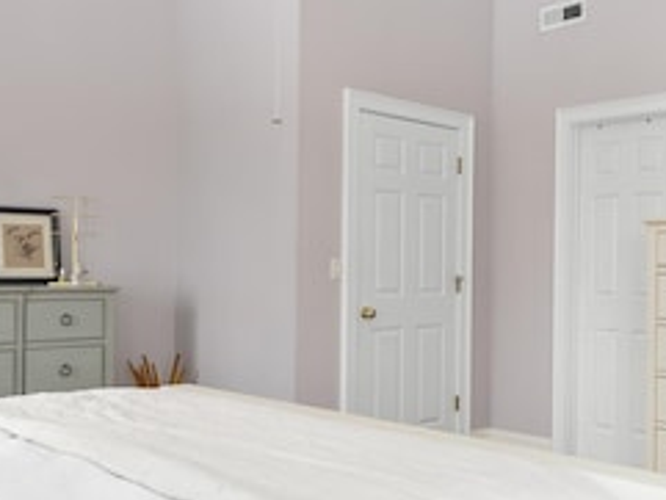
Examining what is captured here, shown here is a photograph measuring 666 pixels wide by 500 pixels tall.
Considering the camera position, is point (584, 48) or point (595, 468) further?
point (584, 48)

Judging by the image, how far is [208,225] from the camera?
5.04m

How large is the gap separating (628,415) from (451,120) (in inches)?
76.6

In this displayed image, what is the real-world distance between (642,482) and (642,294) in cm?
311

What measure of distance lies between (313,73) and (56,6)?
1401 millimetres

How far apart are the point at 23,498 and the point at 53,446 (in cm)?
37

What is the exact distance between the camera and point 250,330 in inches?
183

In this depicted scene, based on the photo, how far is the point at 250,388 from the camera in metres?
4.67

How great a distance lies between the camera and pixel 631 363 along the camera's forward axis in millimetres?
4408

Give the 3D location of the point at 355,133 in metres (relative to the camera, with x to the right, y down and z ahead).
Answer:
(0.14, -0.59, 4.60)

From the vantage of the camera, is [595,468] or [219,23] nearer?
[595,468]

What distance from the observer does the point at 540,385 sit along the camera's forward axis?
190 inches

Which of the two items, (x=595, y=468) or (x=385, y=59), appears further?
(x=385, y=59)

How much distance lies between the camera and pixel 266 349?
4.53 meters

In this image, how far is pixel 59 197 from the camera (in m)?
4.95

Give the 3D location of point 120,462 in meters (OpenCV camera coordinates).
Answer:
(-0.36, 0.38, 1.67)

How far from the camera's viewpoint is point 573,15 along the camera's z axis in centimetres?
471

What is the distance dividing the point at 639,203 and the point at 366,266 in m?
1.48

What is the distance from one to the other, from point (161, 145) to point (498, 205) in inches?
75.2

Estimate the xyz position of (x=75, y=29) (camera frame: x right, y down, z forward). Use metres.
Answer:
(-1.25, -1.13, 5.01)

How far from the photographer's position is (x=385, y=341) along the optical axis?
470cm
